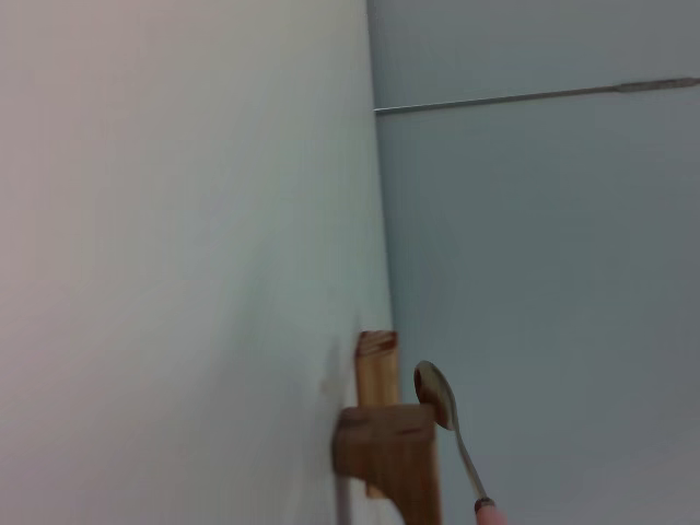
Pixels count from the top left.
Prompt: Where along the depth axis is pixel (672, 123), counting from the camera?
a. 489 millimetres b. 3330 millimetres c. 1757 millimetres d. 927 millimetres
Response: a. 489 millimetres

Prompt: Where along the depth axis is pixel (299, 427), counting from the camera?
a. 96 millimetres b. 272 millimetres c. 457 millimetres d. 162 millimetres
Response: d. 162 millimetres

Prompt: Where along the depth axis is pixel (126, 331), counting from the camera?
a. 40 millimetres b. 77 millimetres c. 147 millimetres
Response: b. 77 millimetres

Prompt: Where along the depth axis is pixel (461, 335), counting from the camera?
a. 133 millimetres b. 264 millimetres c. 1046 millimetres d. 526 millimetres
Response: d. 526 millimetres

